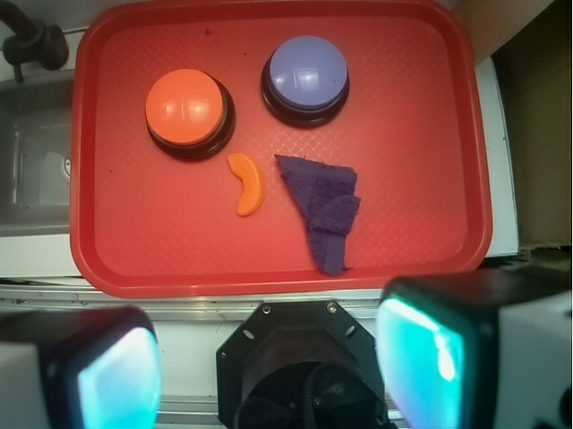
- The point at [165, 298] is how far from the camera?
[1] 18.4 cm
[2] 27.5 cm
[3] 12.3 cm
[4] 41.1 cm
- 2
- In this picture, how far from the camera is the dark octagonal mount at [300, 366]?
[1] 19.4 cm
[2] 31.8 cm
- 1
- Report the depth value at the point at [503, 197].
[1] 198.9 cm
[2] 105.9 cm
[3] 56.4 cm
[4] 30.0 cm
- 4
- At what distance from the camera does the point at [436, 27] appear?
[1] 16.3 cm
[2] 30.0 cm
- 2
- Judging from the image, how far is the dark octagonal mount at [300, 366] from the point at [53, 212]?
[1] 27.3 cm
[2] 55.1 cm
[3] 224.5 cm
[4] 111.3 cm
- 1
